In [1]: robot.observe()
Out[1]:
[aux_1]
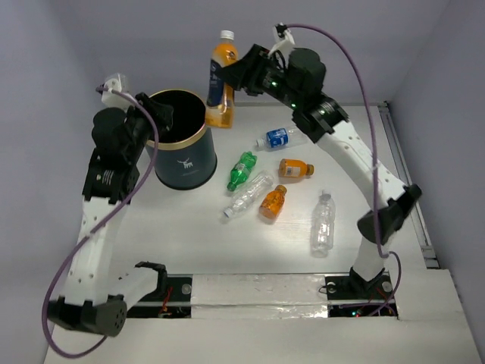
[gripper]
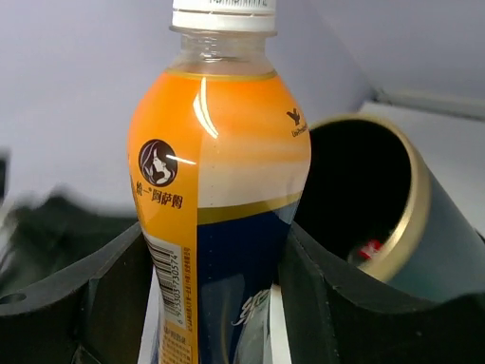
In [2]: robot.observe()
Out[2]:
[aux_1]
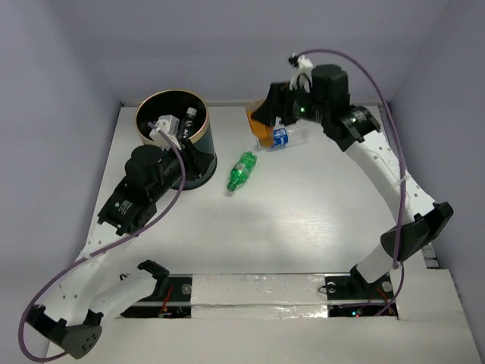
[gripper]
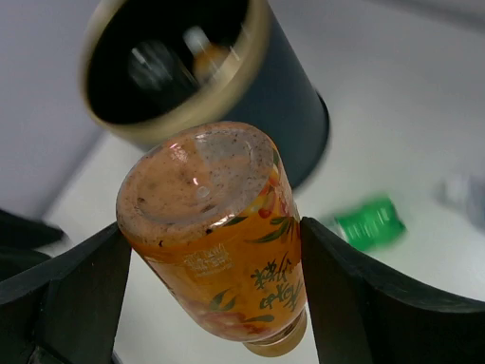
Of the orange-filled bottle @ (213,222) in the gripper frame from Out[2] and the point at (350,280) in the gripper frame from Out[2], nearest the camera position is the point at (350,280) in the gripper frame from Out[2].
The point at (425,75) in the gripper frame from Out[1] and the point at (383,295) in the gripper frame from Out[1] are 27.8 inches apart.
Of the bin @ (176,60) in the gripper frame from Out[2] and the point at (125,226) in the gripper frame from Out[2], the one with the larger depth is the bin @ (176,60) in the gripper frame from Out[2].
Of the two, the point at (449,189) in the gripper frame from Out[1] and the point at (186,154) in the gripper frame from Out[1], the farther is the point at (449,189) in the gripper frame from Out[1].
